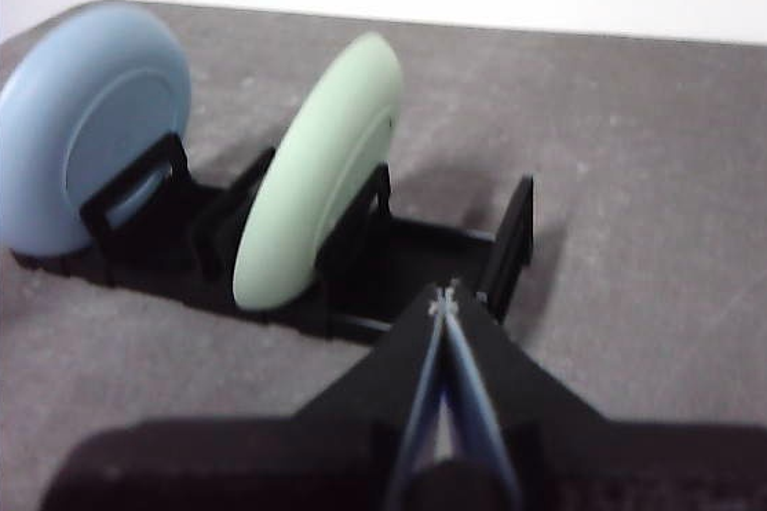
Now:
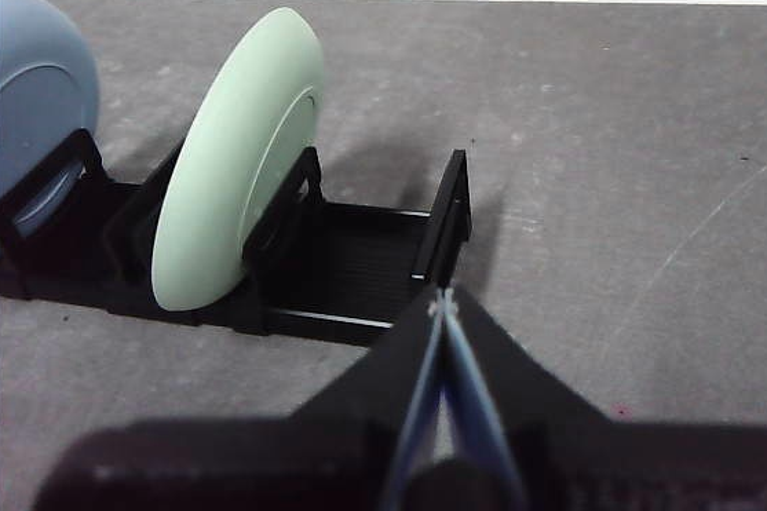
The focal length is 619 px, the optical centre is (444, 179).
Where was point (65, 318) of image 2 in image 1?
[144, 308]
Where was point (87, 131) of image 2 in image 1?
[177, 135]
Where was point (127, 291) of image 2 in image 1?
[204, 287]
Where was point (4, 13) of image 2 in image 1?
[118, 22]
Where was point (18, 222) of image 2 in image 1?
[109, 215]
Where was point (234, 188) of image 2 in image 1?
[316, 197]
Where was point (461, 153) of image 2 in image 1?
[529, 180]
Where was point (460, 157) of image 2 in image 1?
[528, 184]
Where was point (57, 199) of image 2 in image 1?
[146, 195]
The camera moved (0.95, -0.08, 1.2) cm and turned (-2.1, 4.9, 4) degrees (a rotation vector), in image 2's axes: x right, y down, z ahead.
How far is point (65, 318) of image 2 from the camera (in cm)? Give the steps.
In image 1: (144, 308)
Lens distortion: small
Without the rotation = (144, 308) rotated by (2.1, -4.9, -4) degrees = (88, 313)
Parallax in x = 88 - 65 = 23 px
Pixels from centre = 88 - 444 = -356 px
Depth = (focal length * move right - pixels from centre * move ahead) / parallax = (619 * 0.95 - (-356) * 1.2) / 23 = (588.05 - (-427.2)) / 23 = 1015.25 / 23 = 44.1 cm
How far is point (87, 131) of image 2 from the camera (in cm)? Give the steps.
In image 1: (177, 135)
Lens distortion: small
Without the rotation = (177, 135) rotated by (2.1, -4.9, -4) degrees = (107, 131)
Parallax in x = 107 - 87 = 20 px
Pixels from centre = 107 - 444 = -337 px
Depth = (focal length * move right - pixels from centre * move ahead) / parallax = (619 * 0.95 - (-337) * 1.2) / 20 = (588.05 - (-404.4)) / 20 = 992.45 / 20 = 49.6 cm
